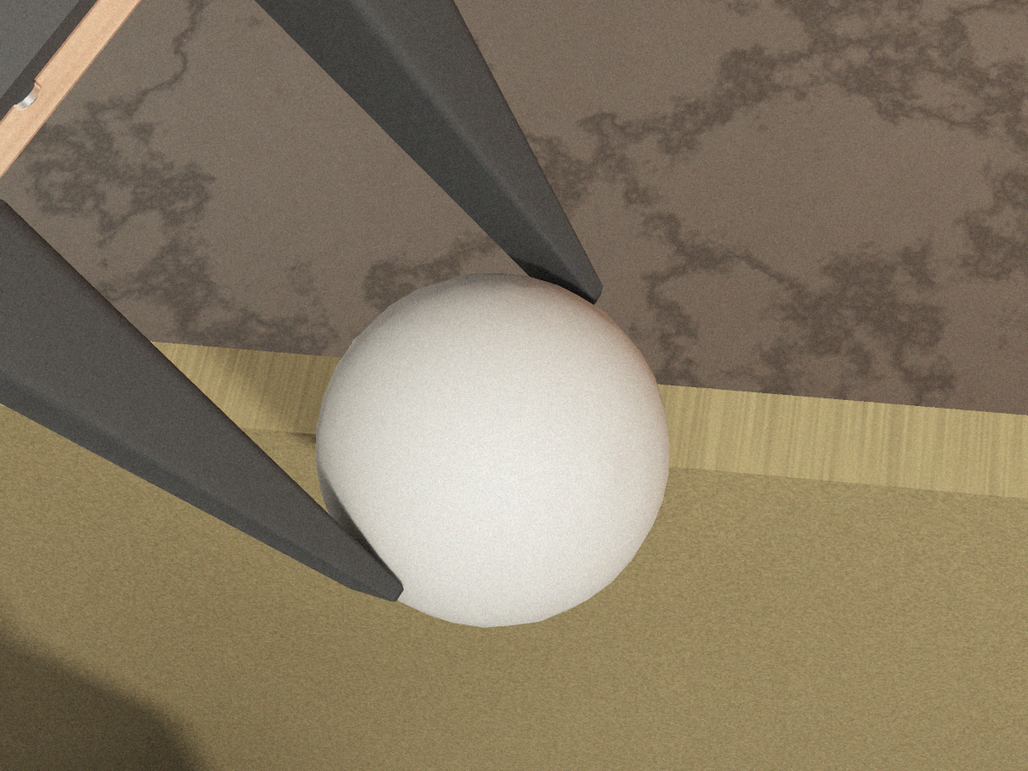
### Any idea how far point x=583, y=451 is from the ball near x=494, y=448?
1.6 centimeters

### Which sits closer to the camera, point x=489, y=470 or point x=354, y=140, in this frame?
point x=489, y=470

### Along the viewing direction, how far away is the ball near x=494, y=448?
38.8 centimeters

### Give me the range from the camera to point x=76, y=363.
34.9 centimeters

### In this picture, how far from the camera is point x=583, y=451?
39.3 centimeters

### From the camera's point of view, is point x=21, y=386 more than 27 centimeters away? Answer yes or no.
yes

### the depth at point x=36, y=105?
34.7 centimeters

